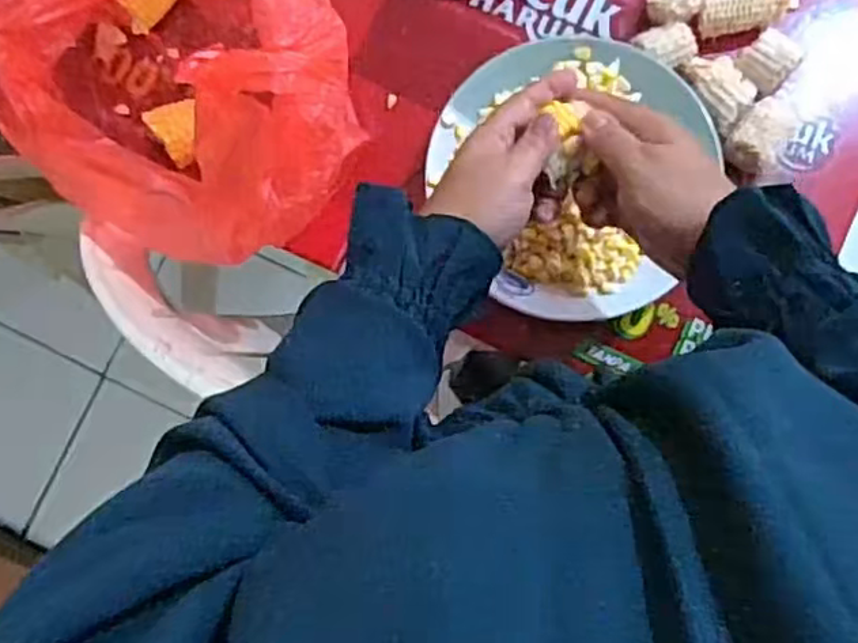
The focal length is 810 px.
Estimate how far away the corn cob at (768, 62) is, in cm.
60.4
